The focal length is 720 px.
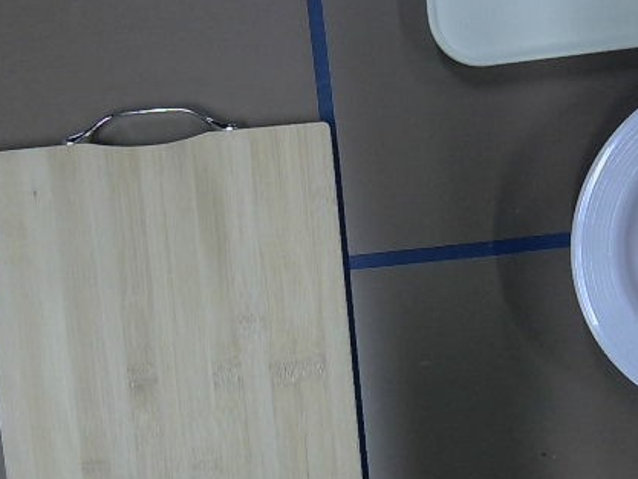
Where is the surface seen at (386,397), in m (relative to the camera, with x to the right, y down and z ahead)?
(0.047, 0.110, 0.496)

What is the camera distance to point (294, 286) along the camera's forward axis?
48.4 cm

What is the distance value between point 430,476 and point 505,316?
0.415ft

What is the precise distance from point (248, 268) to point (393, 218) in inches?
4.08

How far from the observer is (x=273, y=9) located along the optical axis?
47.1 centimetres

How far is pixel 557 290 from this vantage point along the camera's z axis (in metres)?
0.482

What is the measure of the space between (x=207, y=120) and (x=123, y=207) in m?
0.081

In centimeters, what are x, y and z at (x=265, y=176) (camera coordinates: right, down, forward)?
(-3.5, -4.1, 47.8)

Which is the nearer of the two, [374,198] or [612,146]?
[612,146]

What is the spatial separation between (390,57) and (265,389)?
23.8 cm

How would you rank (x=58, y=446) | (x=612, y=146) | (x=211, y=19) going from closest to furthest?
(x=612, y=146), (x=211, y=19), (x=58, y=446)

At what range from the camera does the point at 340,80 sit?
473 millimetres

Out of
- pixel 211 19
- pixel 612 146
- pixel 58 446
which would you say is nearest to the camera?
pixel 612 146

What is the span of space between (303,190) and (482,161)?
12.1 cm

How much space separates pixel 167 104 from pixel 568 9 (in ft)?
0.878

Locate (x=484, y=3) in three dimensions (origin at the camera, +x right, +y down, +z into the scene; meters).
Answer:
(0.106, -0.151, 0.459)

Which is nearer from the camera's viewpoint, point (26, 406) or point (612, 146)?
point (612, 146)

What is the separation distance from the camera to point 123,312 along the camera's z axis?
493 millimetres

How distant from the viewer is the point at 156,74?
0.481 meters

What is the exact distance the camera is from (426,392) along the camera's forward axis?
0.494m

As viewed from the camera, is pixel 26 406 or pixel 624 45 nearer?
pixel 624 45

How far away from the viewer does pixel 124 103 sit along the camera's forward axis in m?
0.485

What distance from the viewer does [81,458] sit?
1.659 feet
